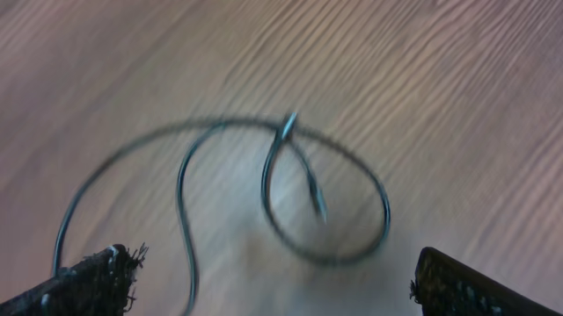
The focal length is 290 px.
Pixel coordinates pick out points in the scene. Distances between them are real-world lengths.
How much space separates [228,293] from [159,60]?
0.251m

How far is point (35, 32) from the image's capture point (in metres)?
0.325

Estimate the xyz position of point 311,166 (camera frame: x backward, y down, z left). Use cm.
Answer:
(-27.8, 1.0, -3.2)

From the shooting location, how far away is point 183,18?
1.043ft

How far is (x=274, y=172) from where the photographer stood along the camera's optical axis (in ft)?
0.916

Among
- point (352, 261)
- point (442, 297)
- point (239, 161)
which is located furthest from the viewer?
point (239, 161)

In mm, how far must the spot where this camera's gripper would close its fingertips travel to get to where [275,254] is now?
179

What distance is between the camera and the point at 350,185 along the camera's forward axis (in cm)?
27.3

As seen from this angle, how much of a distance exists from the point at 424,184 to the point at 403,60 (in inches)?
5.12

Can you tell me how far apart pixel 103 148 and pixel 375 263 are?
0.291m

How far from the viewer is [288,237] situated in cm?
26.7

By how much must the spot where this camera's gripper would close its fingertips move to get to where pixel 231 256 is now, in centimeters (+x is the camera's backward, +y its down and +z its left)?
(-17.1, 5.9, 4.4)

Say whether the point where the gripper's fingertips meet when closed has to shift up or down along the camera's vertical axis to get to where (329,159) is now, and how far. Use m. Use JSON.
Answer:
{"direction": "up", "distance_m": 0.032}

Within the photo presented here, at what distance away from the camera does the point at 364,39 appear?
0.301m

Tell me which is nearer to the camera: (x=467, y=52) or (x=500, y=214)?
(x=500, y=214)

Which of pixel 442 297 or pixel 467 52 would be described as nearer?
pixel 442 297

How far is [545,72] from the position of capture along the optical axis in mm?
285

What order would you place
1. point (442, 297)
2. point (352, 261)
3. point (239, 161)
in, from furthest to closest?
point (239, 161)
point (352, 261)
point (442, 297)

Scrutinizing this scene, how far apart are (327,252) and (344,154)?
0.307 feet

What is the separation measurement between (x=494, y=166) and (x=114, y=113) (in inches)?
15.15

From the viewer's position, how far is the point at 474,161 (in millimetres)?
271

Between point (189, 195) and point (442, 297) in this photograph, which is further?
point (189, 195)

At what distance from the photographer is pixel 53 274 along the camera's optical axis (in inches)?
10.70

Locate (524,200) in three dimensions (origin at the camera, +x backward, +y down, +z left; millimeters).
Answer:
(-262, 41, -228)

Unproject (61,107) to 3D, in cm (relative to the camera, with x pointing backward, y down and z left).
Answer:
(-30.5, -5.3, 23.5)

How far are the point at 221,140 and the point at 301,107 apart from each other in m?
0.088

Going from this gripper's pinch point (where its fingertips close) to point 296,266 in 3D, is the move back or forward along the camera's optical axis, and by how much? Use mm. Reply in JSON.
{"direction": "forward", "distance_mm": 167}
